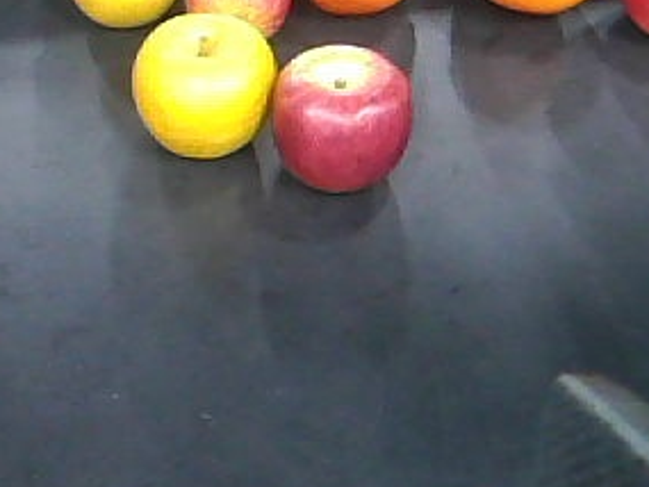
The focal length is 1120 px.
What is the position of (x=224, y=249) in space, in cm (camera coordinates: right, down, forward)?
(-5.3, 0.3, 59.9)

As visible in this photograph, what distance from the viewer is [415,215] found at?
0.63 meters

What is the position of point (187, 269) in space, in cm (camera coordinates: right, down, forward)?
(-7.1, 1.4, 58.8)

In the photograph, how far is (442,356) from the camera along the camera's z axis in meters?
0.57

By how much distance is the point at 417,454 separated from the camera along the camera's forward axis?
0.53m

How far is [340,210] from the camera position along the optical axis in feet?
2.06

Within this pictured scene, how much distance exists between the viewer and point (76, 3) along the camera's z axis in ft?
2.40

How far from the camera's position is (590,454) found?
0.11 metres

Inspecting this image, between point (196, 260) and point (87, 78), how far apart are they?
0.536 feet

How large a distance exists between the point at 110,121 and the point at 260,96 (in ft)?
0.33

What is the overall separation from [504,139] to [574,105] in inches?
2.24

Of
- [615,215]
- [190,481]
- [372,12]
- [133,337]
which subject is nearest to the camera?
[190,481]

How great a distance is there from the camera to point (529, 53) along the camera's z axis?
2.405 feet

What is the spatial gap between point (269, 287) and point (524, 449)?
0.475 ft

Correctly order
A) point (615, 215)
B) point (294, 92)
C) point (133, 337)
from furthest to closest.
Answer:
point (615, 215)
point (294, 92)
point (133, 337)

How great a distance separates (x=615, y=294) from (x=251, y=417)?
0.20m

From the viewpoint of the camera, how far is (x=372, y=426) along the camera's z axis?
1.756ft

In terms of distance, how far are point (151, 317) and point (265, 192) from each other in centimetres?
10.8

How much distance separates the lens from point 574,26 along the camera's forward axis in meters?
0.76

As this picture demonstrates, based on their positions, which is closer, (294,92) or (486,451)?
(486,451)

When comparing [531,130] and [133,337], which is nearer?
[133,337]

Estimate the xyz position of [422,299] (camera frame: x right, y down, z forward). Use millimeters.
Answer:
(49, 28, 590)
